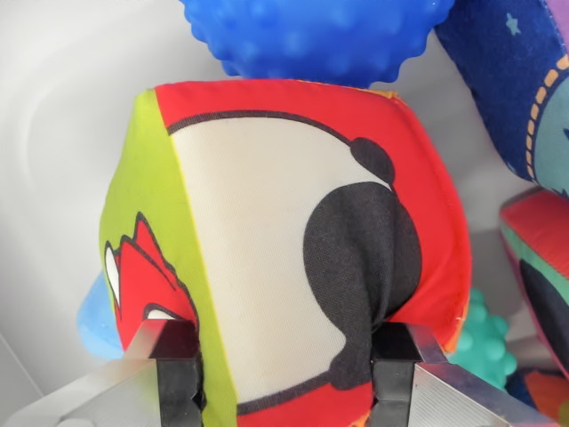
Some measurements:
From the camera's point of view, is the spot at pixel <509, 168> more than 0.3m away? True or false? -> False
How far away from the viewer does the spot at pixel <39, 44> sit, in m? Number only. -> 0.184
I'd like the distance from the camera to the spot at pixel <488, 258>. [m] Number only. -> 0.208
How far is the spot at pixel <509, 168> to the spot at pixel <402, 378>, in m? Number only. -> 0.102
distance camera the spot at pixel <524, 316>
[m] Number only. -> 0.218
